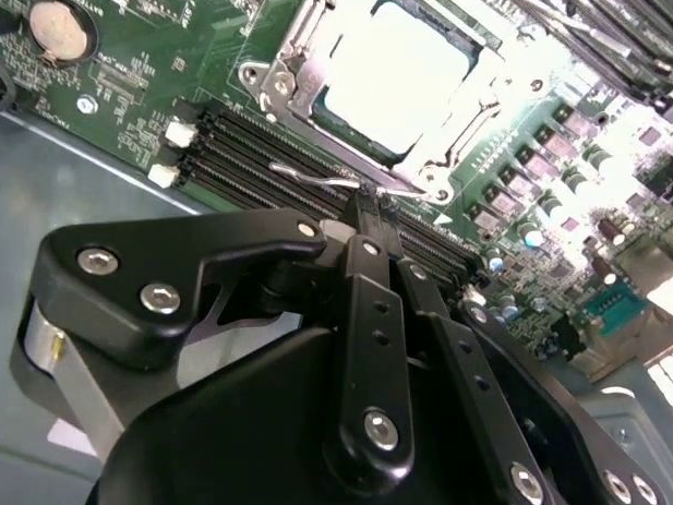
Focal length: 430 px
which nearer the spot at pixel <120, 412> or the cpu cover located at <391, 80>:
the spot at pixel <120, 412>
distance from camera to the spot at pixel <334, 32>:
0.150 m
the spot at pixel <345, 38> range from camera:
0.151 m
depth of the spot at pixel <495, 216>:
0.189 m
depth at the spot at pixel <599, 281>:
0.214 m
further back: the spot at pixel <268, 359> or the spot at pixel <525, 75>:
the spot at pixel <525, 75>
